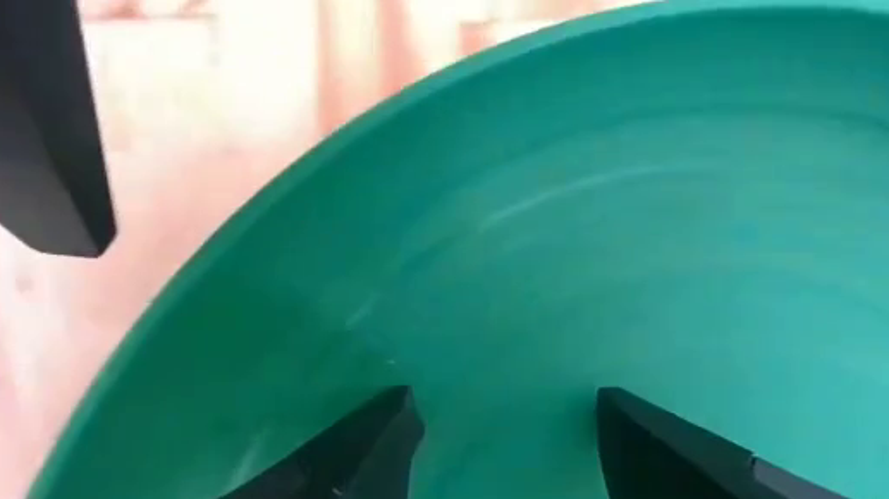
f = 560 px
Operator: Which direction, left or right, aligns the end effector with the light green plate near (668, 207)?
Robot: right
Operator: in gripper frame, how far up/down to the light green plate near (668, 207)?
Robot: 3.7 cm up
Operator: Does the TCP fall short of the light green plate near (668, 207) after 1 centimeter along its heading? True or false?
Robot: true
